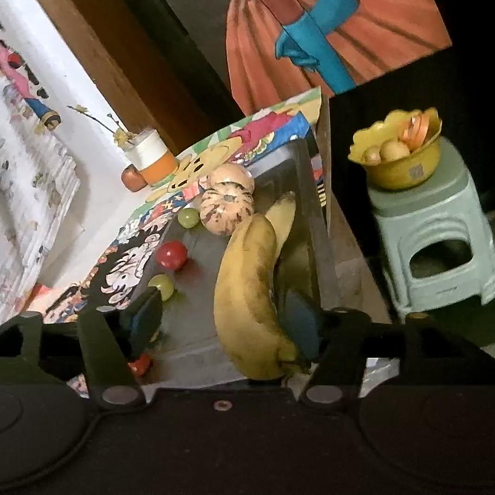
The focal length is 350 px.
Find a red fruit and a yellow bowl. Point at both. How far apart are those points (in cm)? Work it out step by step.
Red fruit: at (171, 256), depth ≈ 34.9 cm
Yellow bowl: at (411, 170), depth ≈ 60.1 cm
Difference across the image ≈ 43.5 cm
Depth difference = 60.1 - 34.9 = 25.2 cm
Straight-line distance = √(difference across the image² + depth difference²) = √(43.5² + 25.2²) = 50.3 cm
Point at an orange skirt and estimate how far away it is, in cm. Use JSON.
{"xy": [396, 25], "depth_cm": 67.5}
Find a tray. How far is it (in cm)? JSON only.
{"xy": [189, 357], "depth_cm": 23.2}
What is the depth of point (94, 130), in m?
0.78
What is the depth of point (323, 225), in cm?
23.6
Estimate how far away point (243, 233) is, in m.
0.22
